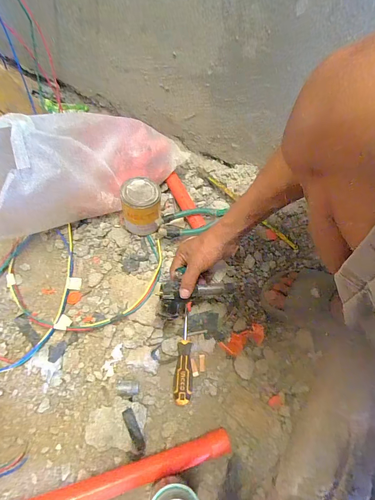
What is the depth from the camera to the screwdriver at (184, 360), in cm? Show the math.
Edges: (186, 303), (186, 405)
Actual span parallel to the image plane ~ 18.8 cm
Apparent span = 405 - 303 = 102 px
Focal length ~ 290 px
Distance = focal length * actual span / apparent span = 290 * 18.8 / 102 = 53.5 cm
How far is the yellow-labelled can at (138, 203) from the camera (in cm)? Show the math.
Edges: (140, 177), (140, 236)
Actual span parallel to the image plane ~ 12.9 cm
Apparent span = 236 - 177 = 59 px
Distance = focal length * actual span / apparent span = 290 * 12.9 / 59 = 63.4 cm
